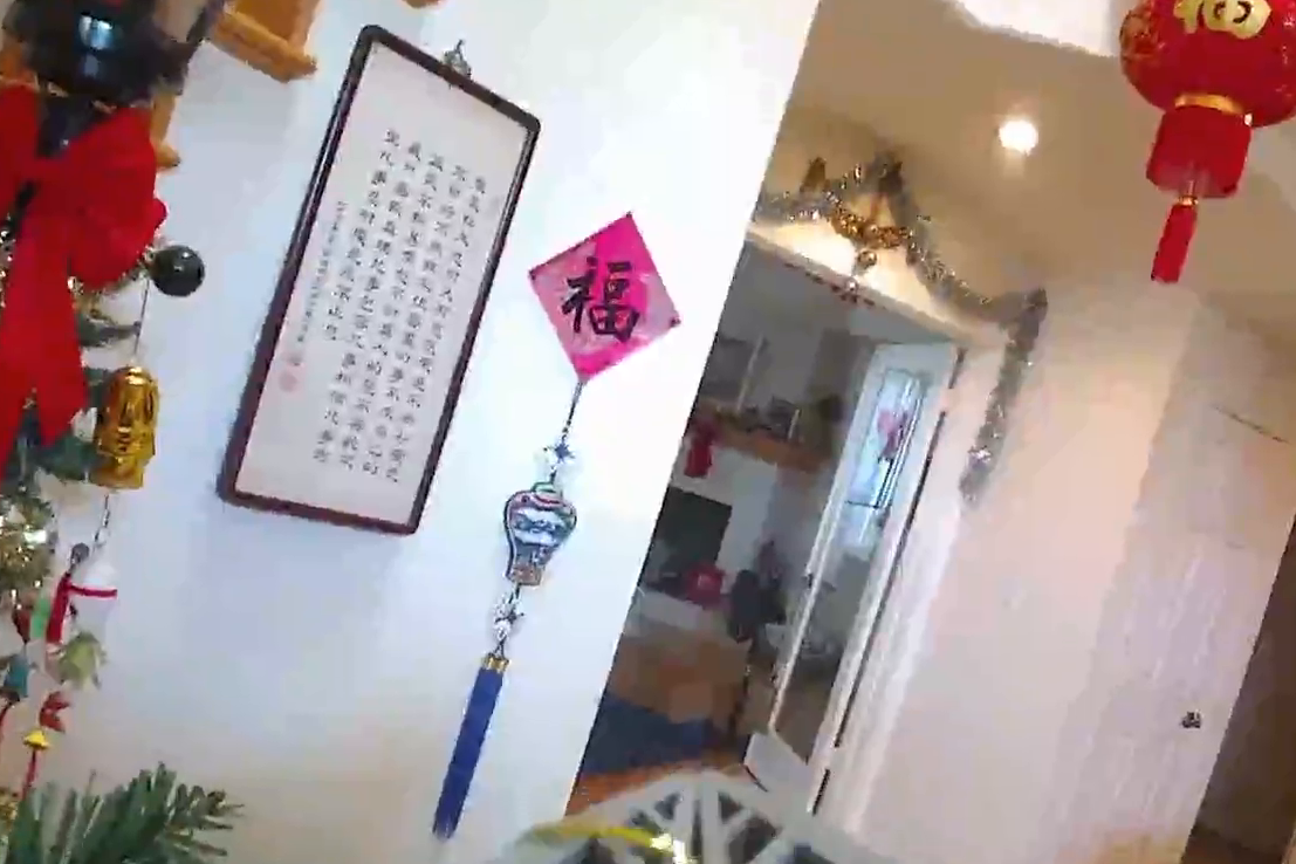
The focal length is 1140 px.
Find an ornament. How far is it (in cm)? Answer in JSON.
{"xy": [1226, 42], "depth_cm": 193.8}
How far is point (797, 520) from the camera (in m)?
4.670
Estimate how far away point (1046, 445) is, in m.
4.034
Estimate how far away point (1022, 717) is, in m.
3.904
